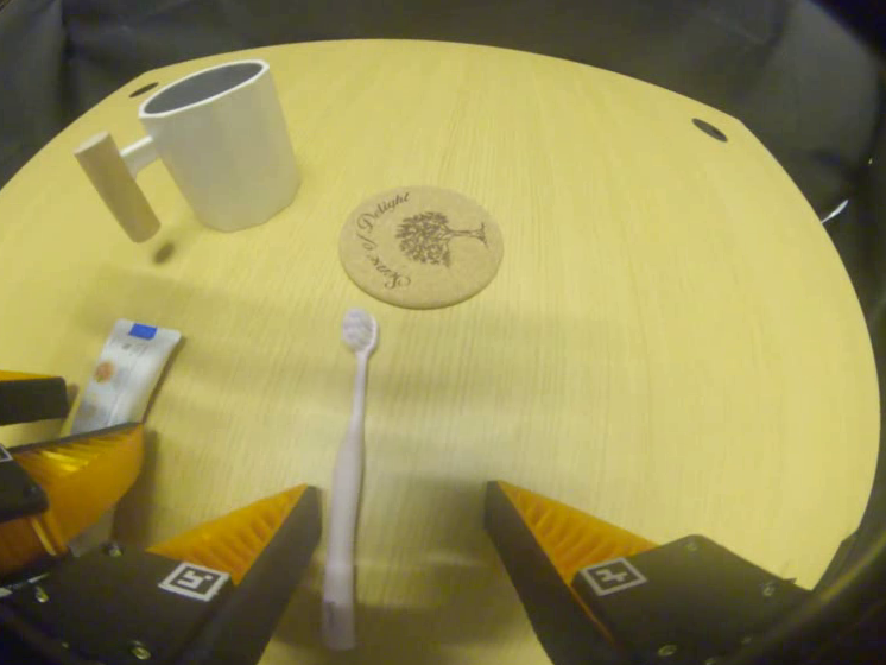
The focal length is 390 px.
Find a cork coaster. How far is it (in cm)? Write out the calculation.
Pixel: (421, 246)
Endpoints: (340, 247), (502, 247)
Size in the image = 502 - 340 = 162 px
Actual size ≈ 9.3 cm
Depth = focal length * actual size / size in the image = 390 * 9.3 / 162 = 22.4 cm
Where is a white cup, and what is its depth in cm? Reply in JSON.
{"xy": [226, 150], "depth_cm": 16.7}
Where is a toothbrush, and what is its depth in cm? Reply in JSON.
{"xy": [352, 451], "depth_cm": 16.4}
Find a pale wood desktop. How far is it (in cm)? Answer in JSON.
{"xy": [653, 379], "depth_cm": 17.0}
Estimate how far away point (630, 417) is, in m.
0.163
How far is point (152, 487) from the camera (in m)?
0.158
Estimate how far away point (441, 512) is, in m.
0.152
